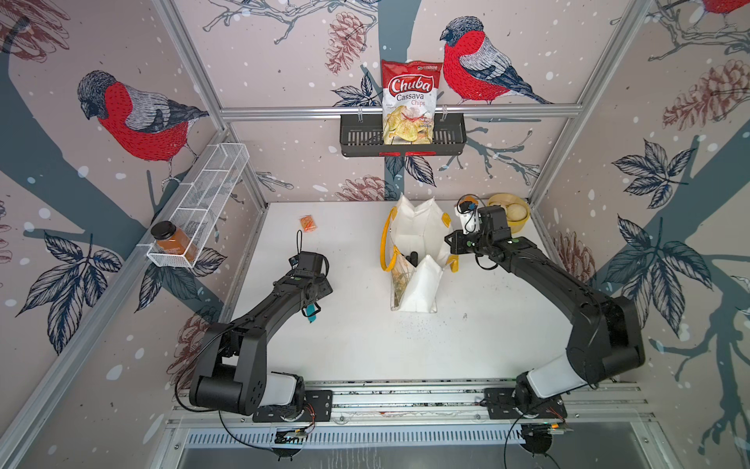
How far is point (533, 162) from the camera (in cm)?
115.8
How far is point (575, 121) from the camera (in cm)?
96.2
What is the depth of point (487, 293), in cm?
95.7
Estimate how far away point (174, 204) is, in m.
0.730
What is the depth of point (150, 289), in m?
0.691
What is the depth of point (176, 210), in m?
0.721
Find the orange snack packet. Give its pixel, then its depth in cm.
(308, 224), 113.4 cm
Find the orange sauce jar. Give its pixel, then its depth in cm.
(168, 238), 60.9 cm
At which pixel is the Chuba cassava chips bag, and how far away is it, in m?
(408, 91), 0.866 m
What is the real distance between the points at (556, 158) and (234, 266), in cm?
128.3
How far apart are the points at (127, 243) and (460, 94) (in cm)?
101.2
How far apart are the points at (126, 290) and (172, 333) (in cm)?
25.6
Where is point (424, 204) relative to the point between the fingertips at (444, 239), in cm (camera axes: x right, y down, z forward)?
-5.8, -11.3, 2.8
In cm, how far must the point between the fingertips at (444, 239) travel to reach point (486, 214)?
21.5
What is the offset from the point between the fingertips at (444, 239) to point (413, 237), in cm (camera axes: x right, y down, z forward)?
-7.3, 0.3, 21.0
